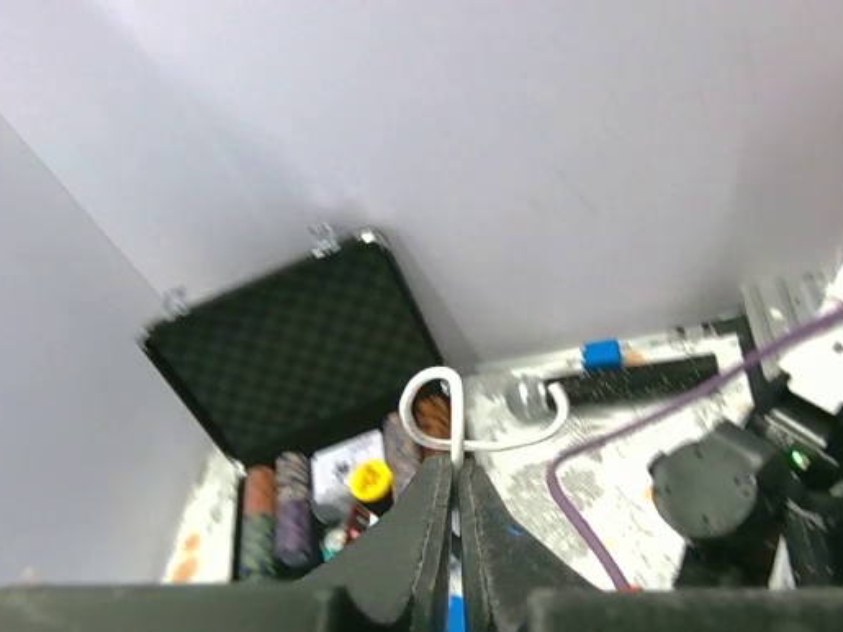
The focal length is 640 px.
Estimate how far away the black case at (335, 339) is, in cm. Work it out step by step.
Real size ≈ 30.0 cm
Edge pixels: (192, 412), (414, 300)
Size in pixels = √((414 - 192)² + (412 - 300)²) = 249 px
Distance = focal length · real size / size in pixels = 640 · 30.0 / 249 = 77.1 cm
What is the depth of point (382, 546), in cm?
9.3
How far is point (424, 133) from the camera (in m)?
0.630
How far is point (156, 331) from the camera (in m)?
0.702
